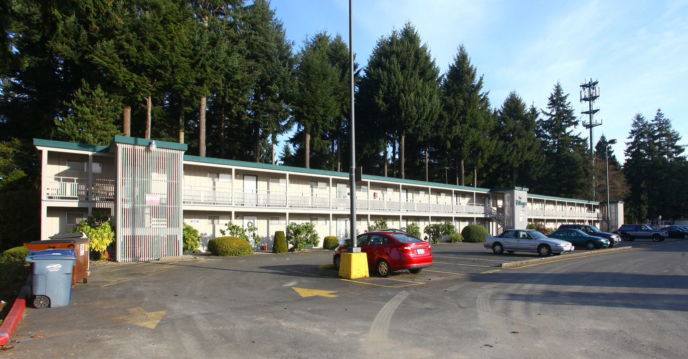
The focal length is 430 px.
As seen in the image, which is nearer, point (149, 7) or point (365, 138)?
point (149, 7)

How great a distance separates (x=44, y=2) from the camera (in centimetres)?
1184

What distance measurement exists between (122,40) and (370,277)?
85.1 feet

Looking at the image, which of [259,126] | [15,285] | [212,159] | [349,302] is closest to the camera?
[349,302]

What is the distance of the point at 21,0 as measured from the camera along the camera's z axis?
61.2 ft

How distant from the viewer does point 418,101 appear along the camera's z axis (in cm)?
4706

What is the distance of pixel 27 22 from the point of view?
29078 mm

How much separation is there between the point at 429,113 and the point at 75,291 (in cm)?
4279

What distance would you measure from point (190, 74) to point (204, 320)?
28.8 meters

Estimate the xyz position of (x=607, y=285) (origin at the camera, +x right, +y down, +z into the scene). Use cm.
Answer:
(747, 301, 1205)

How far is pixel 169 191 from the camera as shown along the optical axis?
20.2 meters

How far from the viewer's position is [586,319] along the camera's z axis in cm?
796

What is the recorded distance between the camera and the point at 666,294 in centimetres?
1061

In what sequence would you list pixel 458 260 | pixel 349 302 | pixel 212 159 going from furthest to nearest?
pixel 212 159
pixel 458 260
pixel 349 302

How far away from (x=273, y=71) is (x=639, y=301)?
122 feet

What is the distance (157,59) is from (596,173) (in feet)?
225

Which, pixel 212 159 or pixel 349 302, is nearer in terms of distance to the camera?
pixel 349 302

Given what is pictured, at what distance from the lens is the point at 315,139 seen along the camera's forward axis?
4581 cm

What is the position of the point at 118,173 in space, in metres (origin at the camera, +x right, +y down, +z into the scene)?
(-9.99, -0.28, 18.88)

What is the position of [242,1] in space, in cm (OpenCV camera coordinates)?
(-952, -1660, 3981)

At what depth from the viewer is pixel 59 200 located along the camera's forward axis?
19.7 m

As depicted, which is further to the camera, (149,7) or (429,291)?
(149,7)

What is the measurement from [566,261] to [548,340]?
1443cm
